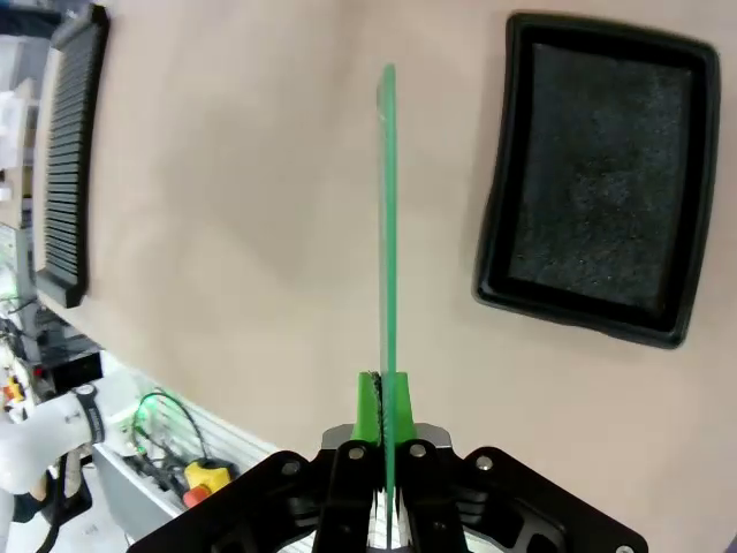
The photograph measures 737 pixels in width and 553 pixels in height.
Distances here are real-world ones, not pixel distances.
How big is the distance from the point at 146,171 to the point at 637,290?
1.667 ft

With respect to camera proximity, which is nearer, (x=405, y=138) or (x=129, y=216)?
(x=405, y=138)

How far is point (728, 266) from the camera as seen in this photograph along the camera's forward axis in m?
0.20

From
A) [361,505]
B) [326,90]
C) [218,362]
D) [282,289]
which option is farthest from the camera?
[218,362]

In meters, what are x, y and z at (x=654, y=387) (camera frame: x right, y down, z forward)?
(0.196, 0.071, 0.231)

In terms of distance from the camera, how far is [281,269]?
0.36 m

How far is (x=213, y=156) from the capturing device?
1.252ft

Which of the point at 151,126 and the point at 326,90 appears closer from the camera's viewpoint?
the point at 326,90

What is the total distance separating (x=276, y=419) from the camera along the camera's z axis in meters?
0.40

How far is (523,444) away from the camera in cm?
28.2

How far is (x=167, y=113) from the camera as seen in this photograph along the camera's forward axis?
40.9 centimetres

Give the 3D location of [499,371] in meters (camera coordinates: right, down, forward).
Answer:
(0.093, 0.063, 0.284)

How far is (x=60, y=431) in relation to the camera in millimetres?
610

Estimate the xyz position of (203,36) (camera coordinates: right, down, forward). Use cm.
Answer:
(-18.1, -26.9, 36.9)

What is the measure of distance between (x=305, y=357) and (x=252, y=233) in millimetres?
124

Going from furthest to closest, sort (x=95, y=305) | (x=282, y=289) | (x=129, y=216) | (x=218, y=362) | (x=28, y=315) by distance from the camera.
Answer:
(x=28, y=315) → (x=95, y=305) → (x=129, y=216) → (x=218, y=362) → (x=282, y=289)

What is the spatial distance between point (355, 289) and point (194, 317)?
213 millimetres

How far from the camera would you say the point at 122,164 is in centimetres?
46.6

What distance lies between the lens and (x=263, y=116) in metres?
0.34

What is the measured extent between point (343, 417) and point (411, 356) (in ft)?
0.31

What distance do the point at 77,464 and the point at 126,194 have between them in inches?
86.18

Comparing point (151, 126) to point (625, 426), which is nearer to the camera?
point (625, 426)

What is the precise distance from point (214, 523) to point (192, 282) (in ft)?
1.26
